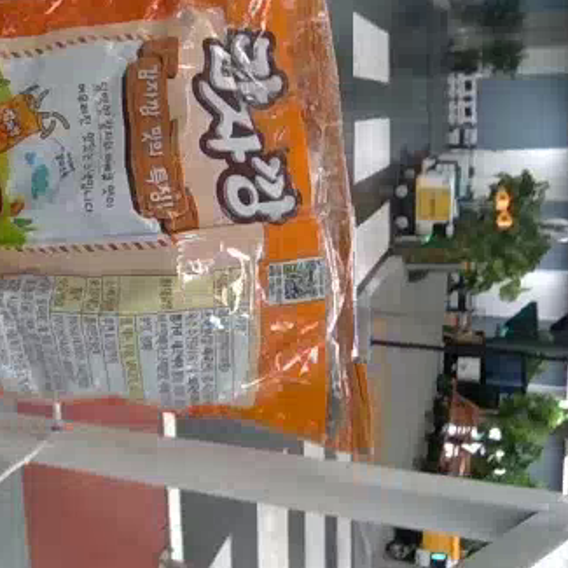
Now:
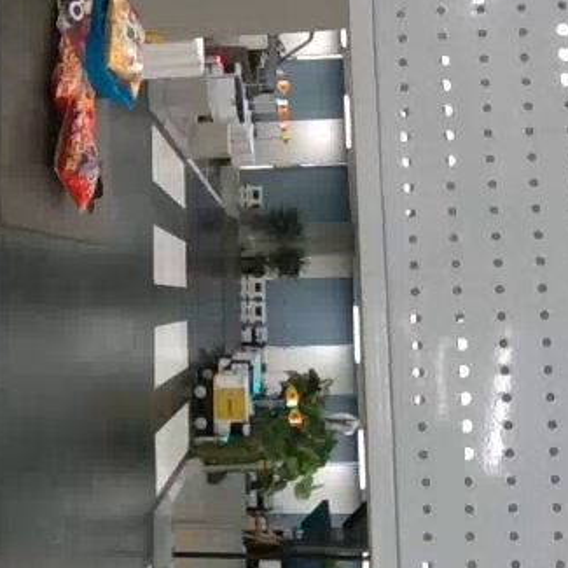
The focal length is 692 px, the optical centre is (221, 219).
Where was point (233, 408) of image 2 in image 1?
[436, 208]
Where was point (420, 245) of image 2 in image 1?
out of view
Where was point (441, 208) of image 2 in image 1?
out of view
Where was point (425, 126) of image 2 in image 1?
out of view
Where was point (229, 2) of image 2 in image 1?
out of view
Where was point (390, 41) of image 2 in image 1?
out of view
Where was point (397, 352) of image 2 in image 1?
out of view
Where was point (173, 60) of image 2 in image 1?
out of view
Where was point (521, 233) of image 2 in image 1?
out of view
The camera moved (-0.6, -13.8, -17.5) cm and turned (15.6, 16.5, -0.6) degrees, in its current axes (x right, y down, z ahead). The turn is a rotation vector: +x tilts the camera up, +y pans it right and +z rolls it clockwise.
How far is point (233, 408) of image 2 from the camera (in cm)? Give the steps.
In image 1: (436, 208)
Lens distortion: small
Corrected for the turn = (436, 208) rotated by (-15.6, -16.5, 0.6) degrees = (232, 399)
Shift in y = 399 - 408 = -9 px, too small to triangulate
Depth by eye ≈ 754.8 cm
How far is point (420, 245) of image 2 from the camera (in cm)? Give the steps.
In image 1: out of view, so can't triangulate
Depth by eye ≈ 41.7 cm
